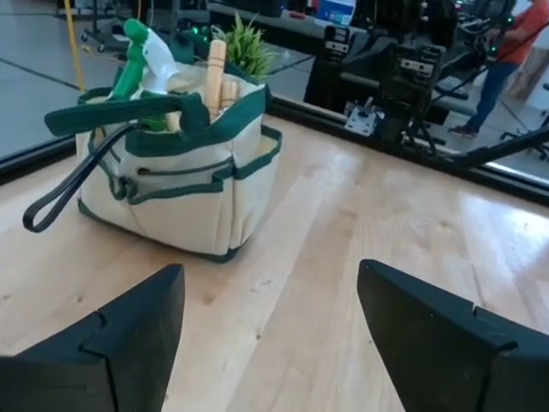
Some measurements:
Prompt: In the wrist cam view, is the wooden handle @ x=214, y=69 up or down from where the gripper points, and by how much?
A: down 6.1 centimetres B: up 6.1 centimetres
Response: B

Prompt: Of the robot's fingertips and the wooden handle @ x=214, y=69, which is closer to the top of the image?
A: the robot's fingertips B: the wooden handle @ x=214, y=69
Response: B

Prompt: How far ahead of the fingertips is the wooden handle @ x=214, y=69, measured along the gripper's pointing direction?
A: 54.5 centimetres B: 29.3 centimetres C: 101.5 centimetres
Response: B

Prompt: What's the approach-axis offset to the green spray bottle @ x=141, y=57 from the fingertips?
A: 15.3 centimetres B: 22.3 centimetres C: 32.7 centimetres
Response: B

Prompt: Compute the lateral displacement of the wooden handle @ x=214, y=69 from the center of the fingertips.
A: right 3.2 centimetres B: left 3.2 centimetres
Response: B

